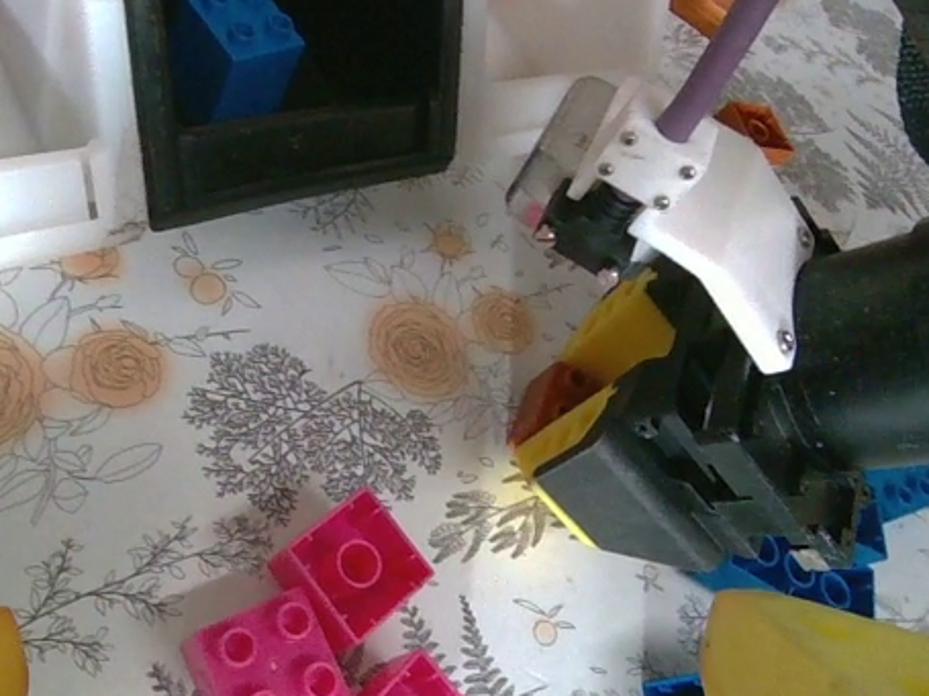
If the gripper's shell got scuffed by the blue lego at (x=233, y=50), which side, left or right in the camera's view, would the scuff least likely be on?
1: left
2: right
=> 2
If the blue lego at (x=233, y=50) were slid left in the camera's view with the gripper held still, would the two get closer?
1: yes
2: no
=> 2
